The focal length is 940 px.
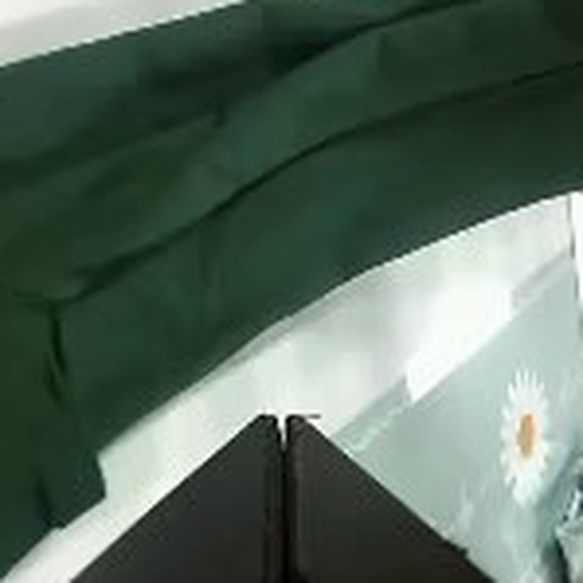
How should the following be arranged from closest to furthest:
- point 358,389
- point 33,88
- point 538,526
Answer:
1. point 33,88
2. point 358,389
3. point 538,526

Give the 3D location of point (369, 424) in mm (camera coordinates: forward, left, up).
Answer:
(582, -49, -83)

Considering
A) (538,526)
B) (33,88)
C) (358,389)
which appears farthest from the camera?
(538,526)

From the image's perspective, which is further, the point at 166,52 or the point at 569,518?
the point at 569,518

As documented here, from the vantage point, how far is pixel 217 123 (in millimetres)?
431

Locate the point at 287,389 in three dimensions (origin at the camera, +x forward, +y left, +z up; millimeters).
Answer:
(508, 2, -53)

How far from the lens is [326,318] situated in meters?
0.541

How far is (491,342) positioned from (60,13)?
0.466m

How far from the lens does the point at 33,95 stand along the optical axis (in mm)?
353

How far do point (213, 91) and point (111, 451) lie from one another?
0.168 metres

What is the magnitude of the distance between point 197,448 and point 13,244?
147 mm

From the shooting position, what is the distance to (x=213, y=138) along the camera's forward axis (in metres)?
0.425

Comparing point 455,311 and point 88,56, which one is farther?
point 455,311

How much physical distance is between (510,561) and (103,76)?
56.0 centimetres

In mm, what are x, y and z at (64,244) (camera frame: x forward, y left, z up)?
(365, 88, 18)

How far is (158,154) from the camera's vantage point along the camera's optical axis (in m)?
0.405

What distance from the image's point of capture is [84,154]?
37.5cm

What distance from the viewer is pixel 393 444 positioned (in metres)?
0.607

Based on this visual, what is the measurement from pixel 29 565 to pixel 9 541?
0.020 metres

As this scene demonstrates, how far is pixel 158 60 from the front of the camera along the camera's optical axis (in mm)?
404

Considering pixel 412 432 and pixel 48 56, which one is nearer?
pixel 48 56

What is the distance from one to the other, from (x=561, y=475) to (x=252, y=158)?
22.34 inches

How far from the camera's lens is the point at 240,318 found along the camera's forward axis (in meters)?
0.443
